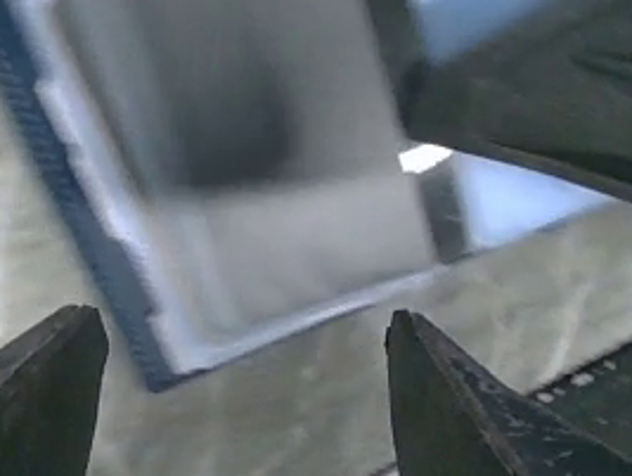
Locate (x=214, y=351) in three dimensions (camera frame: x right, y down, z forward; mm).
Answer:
(-25, 27, 225)

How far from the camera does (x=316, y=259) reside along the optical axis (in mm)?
204

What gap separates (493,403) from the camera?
0.337 feet

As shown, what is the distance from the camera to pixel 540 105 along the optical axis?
0.18 m

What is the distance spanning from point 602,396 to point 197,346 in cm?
13.7

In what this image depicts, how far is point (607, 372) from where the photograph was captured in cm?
28.9

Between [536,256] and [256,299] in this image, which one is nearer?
[256,299]

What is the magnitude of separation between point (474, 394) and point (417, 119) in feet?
0.30

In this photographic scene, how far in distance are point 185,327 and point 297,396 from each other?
0.04 m

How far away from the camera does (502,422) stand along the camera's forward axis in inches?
3.81

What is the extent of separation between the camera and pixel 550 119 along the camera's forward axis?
17.9 centimetres

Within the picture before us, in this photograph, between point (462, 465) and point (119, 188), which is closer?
point (462, 465)

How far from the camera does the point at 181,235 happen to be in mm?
196

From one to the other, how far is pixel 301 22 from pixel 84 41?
42 mm

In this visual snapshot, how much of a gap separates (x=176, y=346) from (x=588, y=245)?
0.12 m

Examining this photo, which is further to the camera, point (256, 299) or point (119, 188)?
point (256, 299)

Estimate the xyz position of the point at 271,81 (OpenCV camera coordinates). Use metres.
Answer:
(-0.009, -0.031, 0.182)

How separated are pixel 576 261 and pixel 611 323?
28 millimetres

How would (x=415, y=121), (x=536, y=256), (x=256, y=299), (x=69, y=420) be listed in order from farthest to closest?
(x=536, y=256)
(x=256, y=299)
(x=415, y=121)
(x=69, y=420)

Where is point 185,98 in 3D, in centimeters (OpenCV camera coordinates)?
(-2.5, -2.7, 17.8)

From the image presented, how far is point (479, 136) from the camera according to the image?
184 mm

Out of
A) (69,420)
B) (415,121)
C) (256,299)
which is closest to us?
(69,420)

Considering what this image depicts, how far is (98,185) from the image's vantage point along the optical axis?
194 millimetres
